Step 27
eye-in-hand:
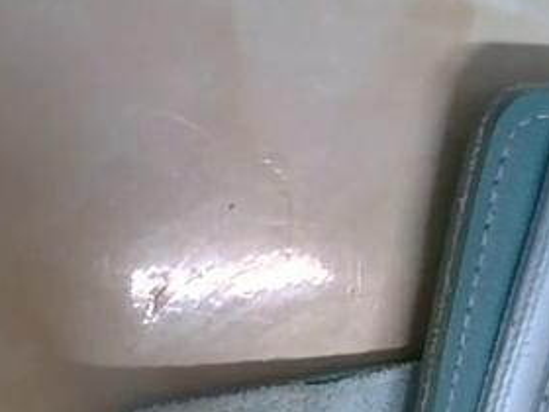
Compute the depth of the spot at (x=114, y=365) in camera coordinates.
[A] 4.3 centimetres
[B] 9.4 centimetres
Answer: [B]
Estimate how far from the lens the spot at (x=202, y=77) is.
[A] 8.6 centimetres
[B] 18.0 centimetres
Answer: [A]
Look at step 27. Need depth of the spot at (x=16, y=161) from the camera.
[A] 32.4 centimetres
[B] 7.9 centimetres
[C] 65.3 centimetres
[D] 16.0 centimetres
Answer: [B]
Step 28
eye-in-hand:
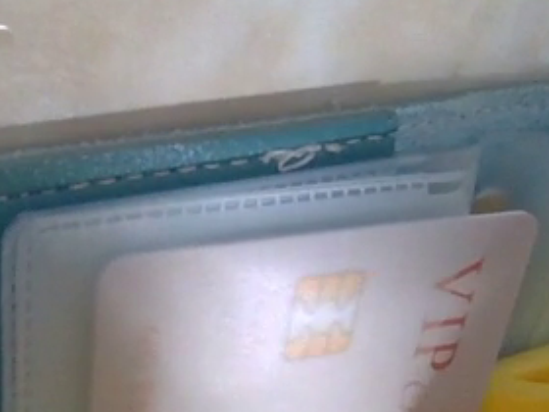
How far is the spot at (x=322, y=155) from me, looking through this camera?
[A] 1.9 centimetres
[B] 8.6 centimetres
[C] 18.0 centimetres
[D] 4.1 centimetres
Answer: [B]
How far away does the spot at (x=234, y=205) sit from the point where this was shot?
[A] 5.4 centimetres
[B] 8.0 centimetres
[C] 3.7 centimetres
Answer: [B]
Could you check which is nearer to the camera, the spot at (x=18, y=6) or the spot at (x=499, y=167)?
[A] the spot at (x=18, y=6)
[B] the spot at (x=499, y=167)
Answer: [A]
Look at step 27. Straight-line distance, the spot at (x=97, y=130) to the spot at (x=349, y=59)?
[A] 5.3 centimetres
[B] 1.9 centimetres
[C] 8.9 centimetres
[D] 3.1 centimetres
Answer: [D]
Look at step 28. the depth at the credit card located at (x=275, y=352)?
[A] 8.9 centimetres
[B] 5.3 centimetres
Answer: [A]
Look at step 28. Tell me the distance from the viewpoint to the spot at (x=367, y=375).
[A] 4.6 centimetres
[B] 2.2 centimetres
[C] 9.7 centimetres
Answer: [C]
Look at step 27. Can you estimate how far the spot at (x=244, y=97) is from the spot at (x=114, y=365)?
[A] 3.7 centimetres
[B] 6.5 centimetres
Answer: [A]
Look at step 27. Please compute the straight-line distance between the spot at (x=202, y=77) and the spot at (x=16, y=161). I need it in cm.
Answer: 2.2 centimetres
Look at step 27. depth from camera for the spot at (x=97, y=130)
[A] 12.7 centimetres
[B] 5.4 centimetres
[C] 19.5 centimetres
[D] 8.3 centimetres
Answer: [D]
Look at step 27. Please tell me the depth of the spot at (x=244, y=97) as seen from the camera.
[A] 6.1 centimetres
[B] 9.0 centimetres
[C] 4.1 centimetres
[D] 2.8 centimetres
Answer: [B]
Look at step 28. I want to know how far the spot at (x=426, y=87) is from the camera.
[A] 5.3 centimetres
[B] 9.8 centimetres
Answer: [B]
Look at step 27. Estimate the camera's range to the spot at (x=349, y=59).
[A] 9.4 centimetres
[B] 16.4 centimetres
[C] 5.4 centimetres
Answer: [A]
